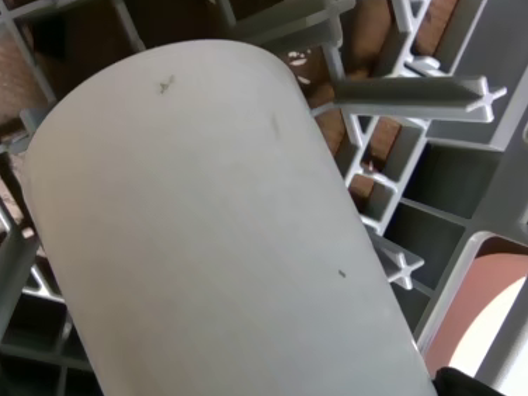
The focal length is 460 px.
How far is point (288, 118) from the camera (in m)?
0.088
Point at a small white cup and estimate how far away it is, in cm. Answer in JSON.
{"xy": [216, 240], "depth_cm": 7.7}
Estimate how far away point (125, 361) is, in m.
0.080
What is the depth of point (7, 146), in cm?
17.0
